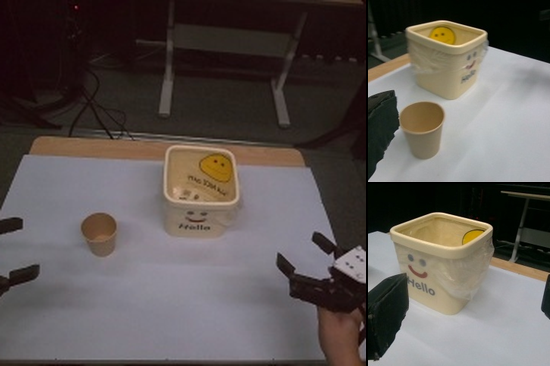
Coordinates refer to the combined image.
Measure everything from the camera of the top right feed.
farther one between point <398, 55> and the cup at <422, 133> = Point <398, 55>
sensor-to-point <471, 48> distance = 37.4 centimetres
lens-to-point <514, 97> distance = 45.3 centimetres
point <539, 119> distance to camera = 38.8 centimetres
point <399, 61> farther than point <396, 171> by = 35.0 centimetres
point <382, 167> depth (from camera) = 27.7 centimetres
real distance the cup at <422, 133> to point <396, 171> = 9.4 centimetres
